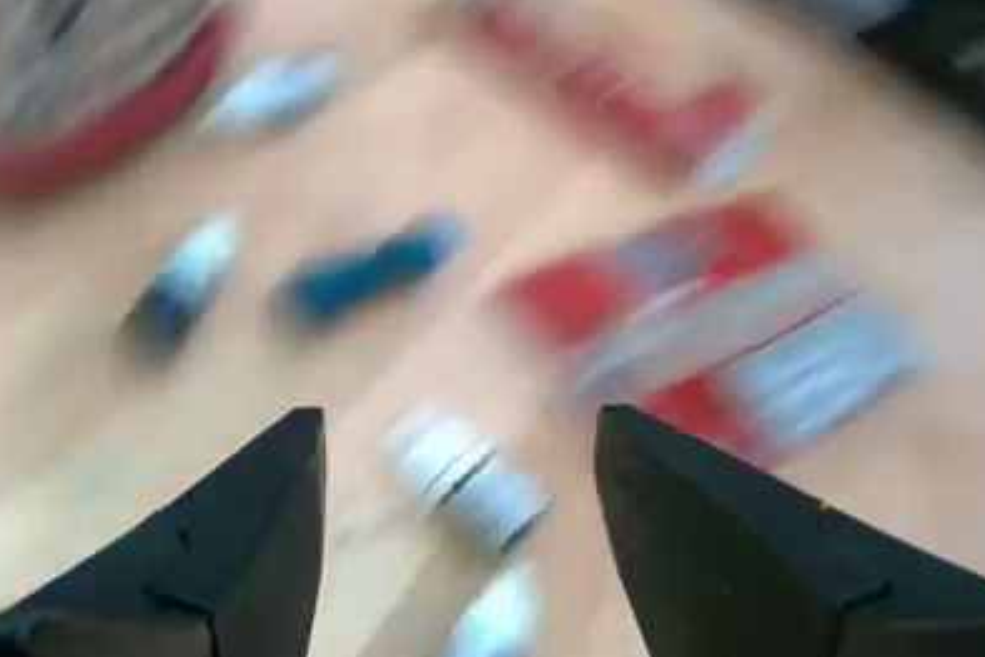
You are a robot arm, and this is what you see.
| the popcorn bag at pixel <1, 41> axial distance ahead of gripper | 13 centimeters |
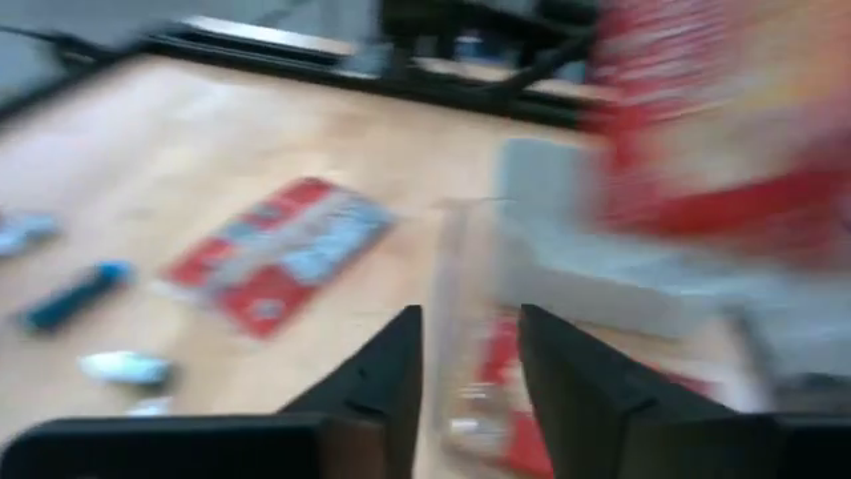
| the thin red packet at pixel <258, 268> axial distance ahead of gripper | 20 centimeters |
